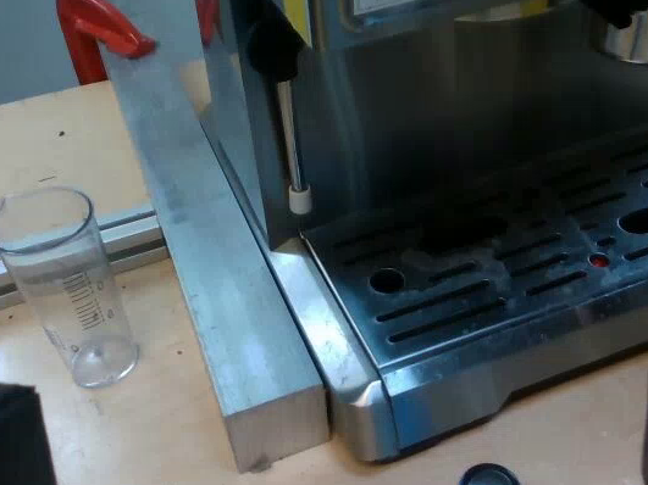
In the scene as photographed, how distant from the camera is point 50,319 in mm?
395

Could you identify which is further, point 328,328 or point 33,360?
point 33,360

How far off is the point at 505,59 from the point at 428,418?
0.203 meters

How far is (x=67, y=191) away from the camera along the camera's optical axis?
15.51 inches

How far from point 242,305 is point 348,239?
74 mm

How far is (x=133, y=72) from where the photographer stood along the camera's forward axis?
61.9 cm

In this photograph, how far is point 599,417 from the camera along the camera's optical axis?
39.6cm

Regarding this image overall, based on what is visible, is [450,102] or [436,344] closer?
[436,344]

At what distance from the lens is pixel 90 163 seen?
61.2 cm

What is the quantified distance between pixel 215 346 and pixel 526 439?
0.562ft

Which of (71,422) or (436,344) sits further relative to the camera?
(71,422)

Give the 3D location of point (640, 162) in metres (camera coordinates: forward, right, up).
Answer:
(0.466, 0.197, 0.050)

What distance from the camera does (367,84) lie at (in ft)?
1.294

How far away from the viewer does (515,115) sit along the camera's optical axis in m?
0.446

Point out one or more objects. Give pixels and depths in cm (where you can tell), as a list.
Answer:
- thick aluminium bar (214, 272): 43.0 cm
- red clamp (98, 28): 65.7 cm
- metal rail (132, 240): 50.1 cm
- steam wand (291, 139): 38.9 cm
- espresso machine (500, 101): 43.6 cm
- empty measuring glass (61, 284)

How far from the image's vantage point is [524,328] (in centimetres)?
37.5

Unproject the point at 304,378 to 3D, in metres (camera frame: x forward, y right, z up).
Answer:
(0.367, -0.010, -0.068)

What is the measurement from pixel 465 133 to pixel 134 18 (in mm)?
385
